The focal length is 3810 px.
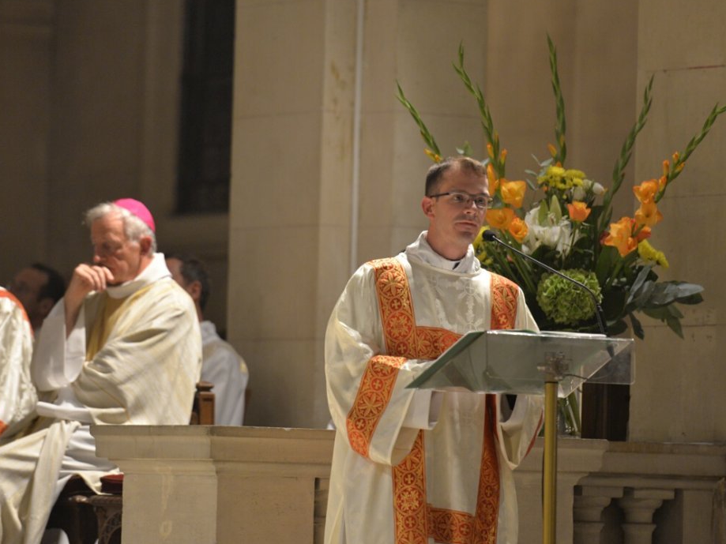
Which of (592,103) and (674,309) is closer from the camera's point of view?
(674,309)

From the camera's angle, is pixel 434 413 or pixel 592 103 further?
pixel 592 103

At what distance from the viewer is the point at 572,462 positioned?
13067 mm

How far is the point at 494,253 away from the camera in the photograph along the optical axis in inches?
564

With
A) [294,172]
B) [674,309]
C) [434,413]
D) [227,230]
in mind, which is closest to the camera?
[434,413]

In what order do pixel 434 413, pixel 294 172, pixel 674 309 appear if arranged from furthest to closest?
pixel 294 172, pixel 674 309, pixel 434 413

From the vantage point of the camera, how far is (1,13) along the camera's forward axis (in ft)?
95.5

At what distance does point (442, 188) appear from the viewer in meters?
11.8

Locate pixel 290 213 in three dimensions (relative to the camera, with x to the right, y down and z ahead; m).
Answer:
(-0.36, -0.29, 18.95)

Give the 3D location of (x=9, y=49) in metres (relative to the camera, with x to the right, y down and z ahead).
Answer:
(-2.72, -1.72, 29.36)

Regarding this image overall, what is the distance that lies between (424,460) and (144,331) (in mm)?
4827

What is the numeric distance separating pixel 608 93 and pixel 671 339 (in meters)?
6.53

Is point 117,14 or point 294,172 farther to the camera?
point 117,14

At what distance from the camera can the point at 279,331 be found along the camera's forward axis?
1894 centimetres

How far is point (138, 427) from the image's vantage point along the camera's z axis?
12.6 metres

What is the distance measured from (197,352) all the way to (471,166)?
499 centimetres

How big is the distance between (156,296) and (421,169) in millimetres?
2715

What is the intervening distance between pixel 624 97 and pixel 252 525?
925cm

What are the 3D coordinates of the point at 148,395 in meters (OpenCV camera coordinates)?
(-0.91, 0.52, 16.16)

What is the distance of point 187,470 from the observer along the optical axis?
1238cm

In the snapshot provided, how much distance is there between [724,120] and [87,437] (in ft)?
10.6

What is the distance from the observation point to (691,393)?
14747mm

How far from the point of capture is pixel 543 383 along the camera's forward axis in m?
10.2
